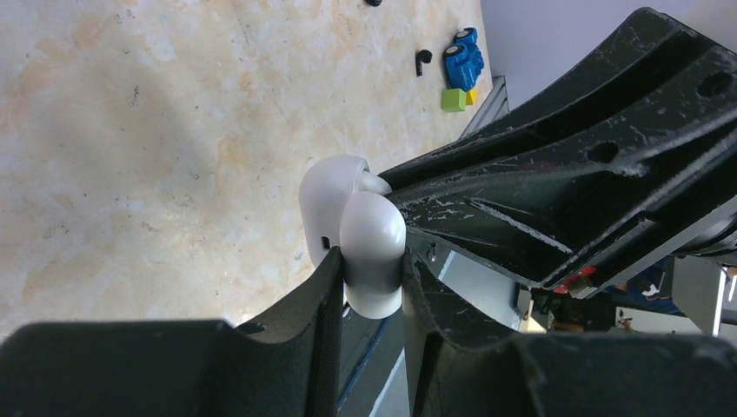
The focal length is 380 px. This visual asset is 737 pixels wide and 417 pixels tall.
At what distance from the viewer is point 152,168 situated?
203 millimetres

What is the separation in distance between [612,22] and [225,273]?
0.693 m

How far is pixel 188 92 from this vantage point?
21.8 cm

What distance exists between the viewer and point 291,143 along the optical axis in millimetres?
287

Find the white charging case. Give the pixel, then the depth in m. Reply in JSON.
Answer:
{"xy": [374, 287], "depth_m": 0.136}

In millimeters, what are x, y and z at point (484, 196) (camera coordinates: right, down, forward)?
(41, -4, 139)

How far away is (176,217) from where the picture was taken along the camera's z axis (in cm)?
21.5

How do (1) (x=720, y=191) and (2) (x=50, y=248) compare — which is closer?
(1) (x=720, y=191)

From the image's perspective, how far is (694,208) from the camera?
12.8 cm

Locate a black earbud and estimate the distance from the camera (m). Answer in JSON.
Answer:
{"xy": [423, 59], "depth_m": 0.447}

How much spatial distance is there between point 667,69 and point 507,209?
71mm

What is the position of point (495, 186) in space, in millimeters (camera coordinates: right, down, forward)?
(44, -8, 136)

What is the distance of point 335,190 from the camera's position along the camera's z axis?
137 mm

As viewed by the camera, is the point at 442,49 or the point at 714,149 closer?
the point at 714,149

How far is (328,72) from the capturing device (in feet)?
1.046

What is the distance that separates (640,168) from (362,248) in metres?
0.095

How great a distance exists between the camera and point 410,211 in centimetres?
14.1

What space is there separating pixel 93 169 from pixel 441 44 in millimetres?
441

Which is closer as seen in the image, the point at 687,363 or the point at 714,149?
the point at 687,363
